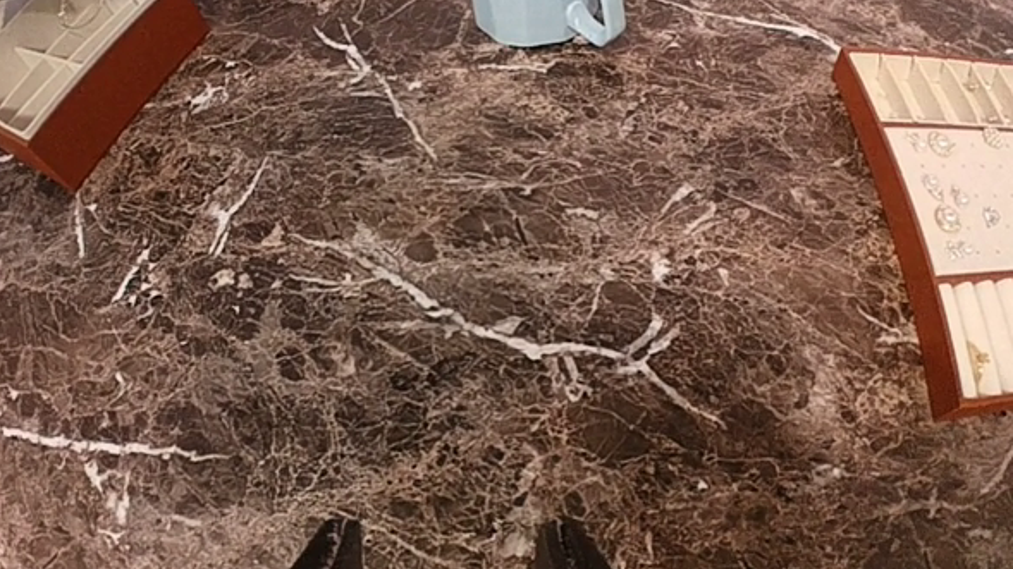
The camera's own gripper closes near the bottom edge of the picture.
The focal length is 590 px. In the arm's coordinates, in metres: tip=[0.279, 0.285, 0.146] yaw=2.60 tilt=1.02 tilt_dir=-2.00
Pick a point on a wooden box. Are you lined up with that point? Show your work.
Wooden box: pixel (931, 116)
Where the gripper would land if it went straight down: (512, 561)
Gap right in the image ≈ 0.251 m
Gap up in the image ≈ 0.184 m
Image right, in the arm's axes = (cos(yaw), sin(yaw)) = (cos(2.60), sin(2.60)) = (-0.857, 0.516)
Image up, in the arm's axes = (-sin(yaw), cos(yaw)) = (-0.516, -0.857)
Move = gap right * image right + gap up * image up = 0.251 * (-0.857, 0.516) + 0.184 * (-0.516, -0.857) = (-0.310, -0.028) m
Goal = tip + move = (0.279, 0.285) + (-0.310, -0.028) = (-0.031, 0.257) m
Length of the move = sqrt((-0.310)^2 + (-0.028)^2) = 0.311 m
Lined up (within 0.02 m)? 0.311 >= 0.02, so no
